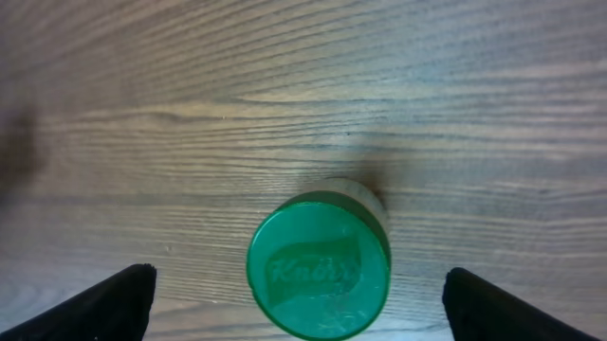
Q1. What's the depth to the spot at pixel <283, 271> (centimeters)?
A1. 13.5 cm.

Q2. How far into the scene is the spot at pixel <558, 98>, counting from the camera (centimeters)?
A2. 17.8 cm.

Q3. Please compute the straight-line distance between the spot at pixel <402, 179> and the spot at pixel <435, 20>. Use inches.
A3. 4.0 in.

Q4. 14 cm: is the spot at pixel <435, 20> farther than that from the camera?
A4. Yes.

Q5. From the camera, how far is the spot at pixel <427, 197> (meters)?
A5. 0.201 m.

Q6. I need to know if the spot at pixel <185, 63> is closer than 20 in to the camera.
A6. Yes.

